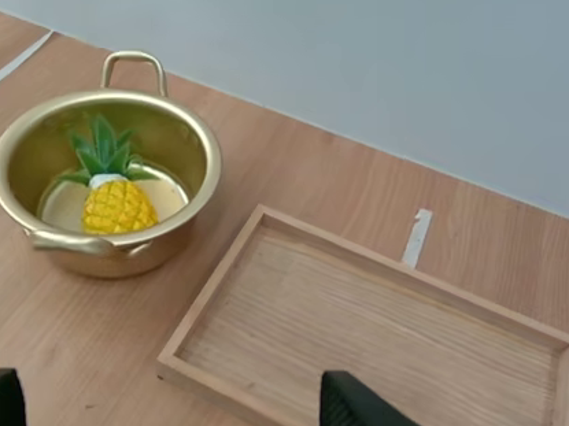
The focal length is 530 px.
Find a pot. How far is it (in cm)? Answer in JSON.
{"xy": [176, 143], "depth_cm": 44.7}
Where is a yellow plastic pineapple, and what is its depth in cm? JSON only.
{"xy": [117, 207], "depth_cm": 37.6}
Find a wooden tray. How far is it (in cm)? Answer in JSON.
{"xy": [298, 303], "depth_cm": 39.8}
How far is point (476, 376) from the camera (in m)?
0.372
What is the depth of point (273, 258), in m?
0.422
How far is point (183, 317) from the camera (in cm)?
39.4
